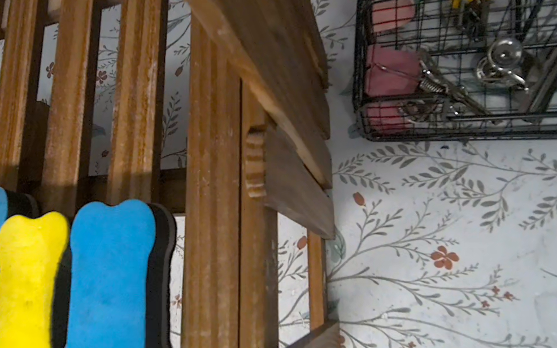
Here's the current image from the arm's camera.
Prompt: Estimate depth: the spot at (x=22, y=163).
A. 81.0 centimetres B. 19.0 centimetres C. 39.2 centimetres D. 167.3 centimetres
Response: B. 19.0 centimetres

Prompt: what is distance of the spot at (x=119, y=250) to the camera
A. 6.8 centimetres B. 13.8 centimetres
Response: B. 13.8 centimetres

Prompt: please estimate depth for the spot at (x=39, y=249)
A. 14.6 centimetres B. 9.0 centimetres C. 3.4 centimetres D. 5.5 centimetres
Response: A. 14.6 centimetres

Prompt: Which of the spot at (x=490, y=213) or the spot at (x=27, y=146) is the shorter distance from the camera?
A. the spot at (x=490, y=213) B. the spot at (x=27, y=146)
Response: B. the spot at (x=27, y=146)

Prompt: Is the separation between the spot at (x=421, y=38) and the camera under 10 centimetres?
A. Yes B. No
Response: B. No

